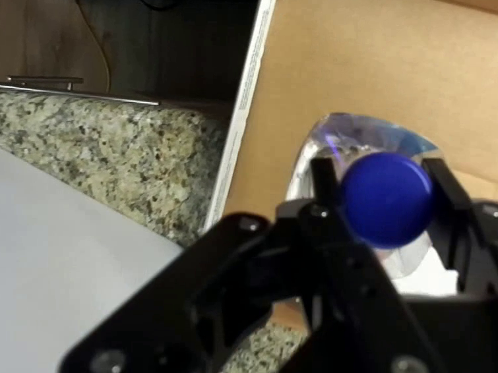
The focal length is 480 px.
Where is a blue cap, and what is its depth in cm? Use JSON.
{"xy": [386, 183], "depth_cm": 14.8}
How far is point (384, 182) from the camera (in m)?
0.148
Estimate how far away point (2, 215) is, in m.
0.381
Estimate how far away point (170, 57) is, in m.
1.350
